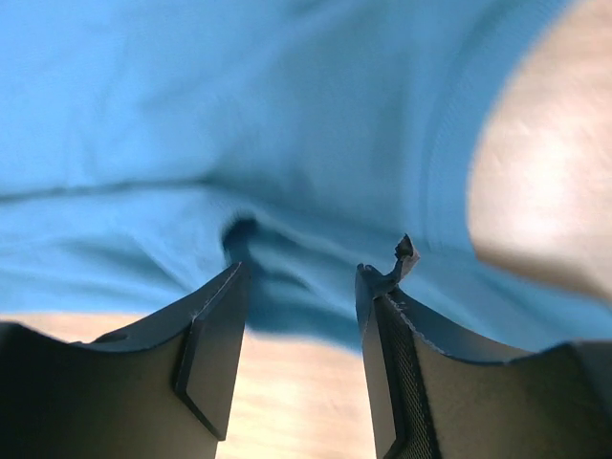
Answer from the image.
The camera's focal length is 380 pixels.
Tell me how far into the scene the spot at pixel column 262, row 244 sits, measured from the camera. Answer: About 192 millimetres.
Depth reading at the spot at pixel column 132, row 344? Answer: About 66 millimetres.
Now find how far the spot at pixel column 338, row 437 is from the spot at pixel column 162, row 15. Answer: About 262 millimetres.
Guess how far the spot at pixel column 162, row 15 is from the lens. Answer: About 174 millimetres.
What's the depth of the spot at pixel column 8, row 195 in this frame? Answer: About 245 millimetres.
